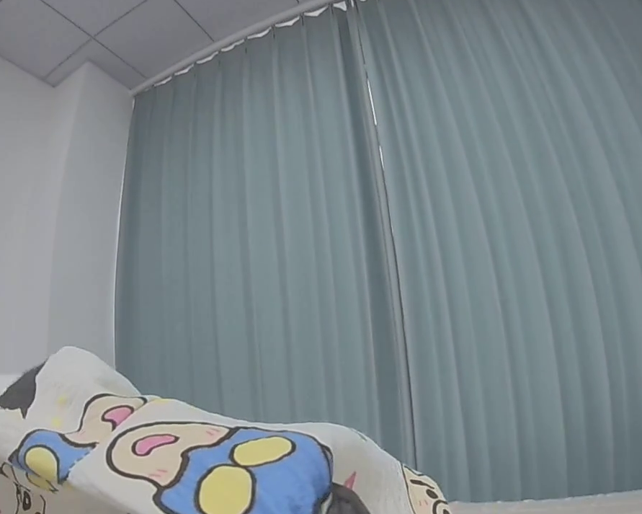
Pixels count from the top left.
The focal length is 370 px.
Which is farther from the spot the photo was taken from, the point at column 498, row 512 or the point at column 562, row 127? point at column 562, row 127
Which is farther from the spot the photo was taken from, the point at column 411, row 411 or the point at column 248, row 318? point at column 248, row 318
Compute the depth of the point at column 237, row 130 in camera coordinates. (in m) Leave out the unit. 2.04
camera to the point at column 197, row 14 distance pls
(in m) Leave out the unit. 2.02
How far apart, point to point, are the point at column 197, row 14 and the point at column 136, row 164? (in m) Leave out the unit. 1.02
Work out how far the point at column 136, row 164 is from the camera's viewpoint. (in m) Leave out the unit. 2.31
